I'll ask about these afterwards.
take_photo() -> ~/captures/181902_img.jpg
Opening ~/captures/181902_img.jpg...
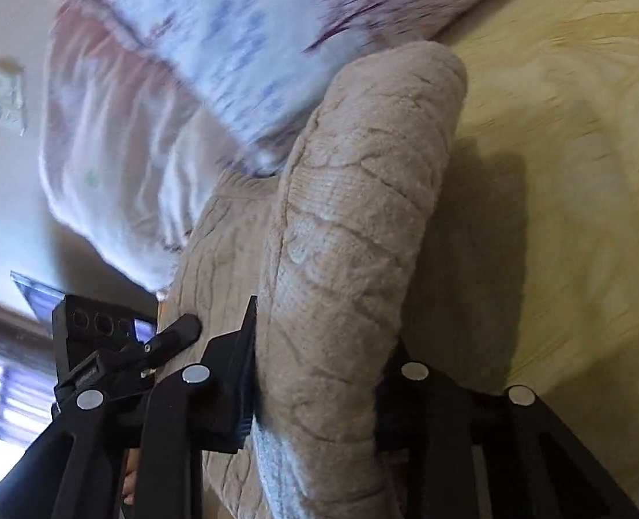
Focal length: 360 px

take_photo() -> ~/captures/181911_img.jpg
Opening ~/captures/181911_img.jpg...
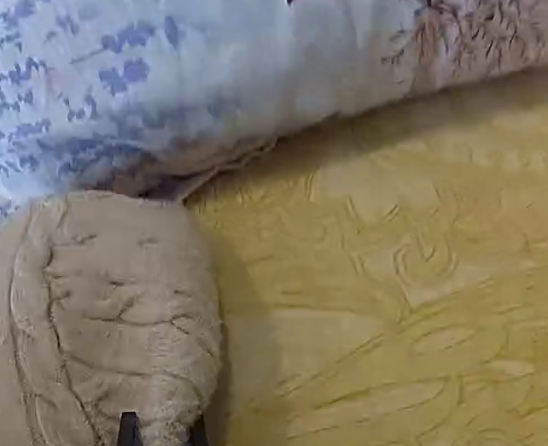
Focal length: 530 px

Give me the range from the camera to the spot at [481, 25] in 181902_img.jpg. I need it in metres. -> About 0.154 meters
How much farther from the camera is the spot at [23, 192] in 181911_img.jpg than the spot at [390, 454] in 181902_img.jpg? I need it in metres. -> 0.122 meters
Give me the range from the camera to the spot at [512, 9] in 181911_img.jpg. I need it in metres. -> About 0.145 meters
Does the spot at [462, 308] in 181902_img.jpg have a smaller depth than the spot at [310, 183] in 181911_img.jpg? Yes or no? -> Yes
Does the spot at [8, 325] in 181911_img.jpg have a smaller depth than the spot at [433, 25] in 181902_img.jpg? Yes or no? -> Yes
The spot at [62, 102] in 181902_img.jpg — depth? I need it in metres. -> About 0.324 meters
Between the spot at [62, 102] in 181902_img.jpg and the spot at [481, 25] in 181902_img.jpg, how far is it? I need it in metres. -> About 0.451 meters
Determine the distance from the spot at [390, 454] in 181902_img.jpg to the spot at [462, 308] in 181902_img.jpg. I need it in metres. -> About 0.078 meters
